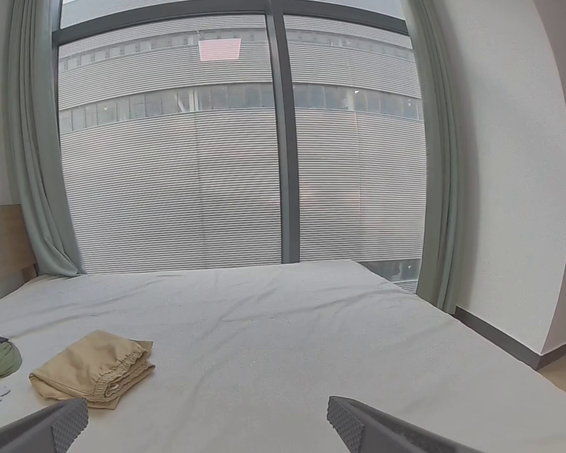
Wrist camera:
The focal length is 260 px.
The image puts the point at (306, 408) at a depth of 41 cm.
The distance from the point at (127, 190) to the point at (55, 126) is 59 cm.
Taking depth into account, the point at (260, 324) and the point at (182, 113) are 128 cm apart.
Measured from the camera, the point at (182, 113) is 142 cm away.
The camera sees the point at (55, 126) at a depth of 108 cm.
The camera's distance to the point at (64, 166) is greater than its distance to the point at (260, 324) by 46 cm.
